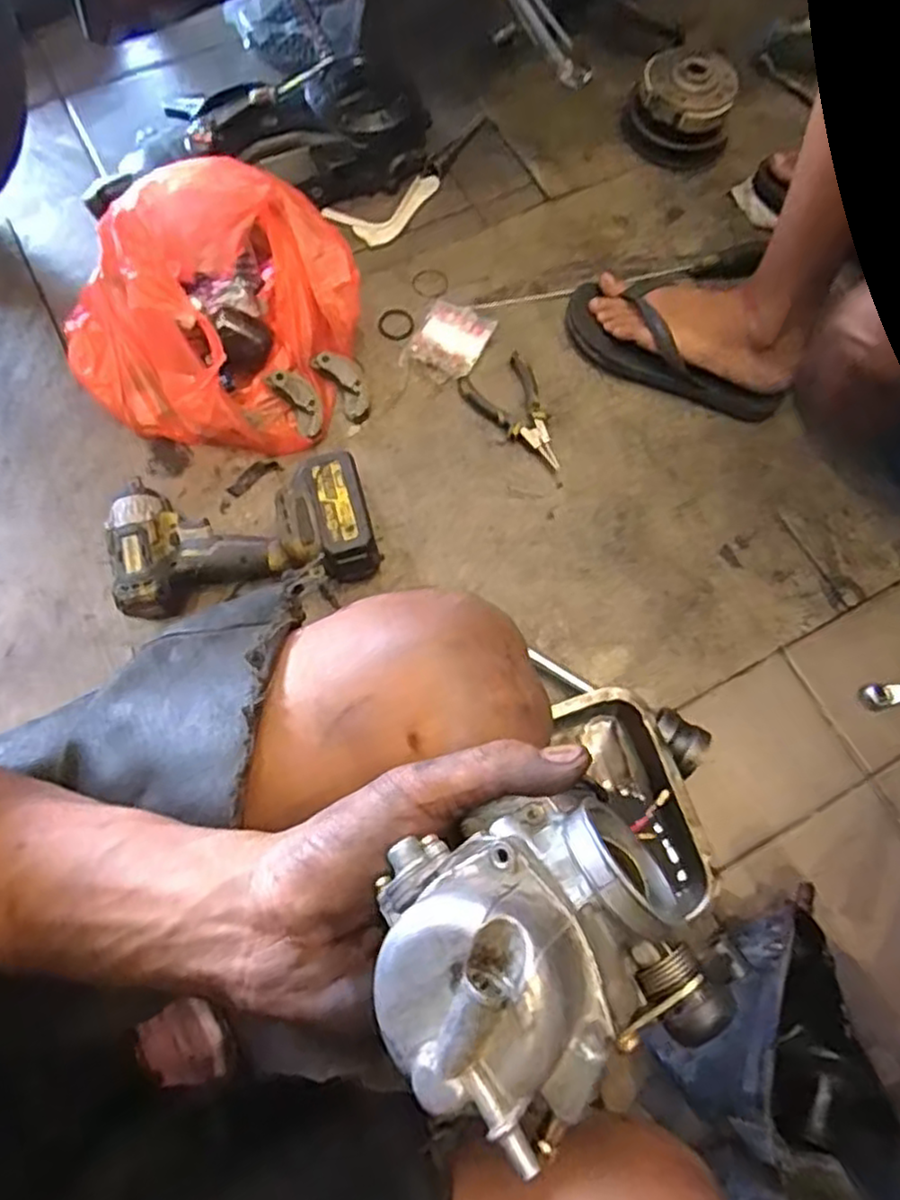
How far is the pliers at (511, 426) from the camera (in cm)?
80.3
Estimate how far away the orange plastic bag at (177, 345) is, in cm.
77.6
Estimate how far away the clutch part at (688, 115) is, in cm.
93.7
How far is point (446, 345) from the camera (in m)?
0.826
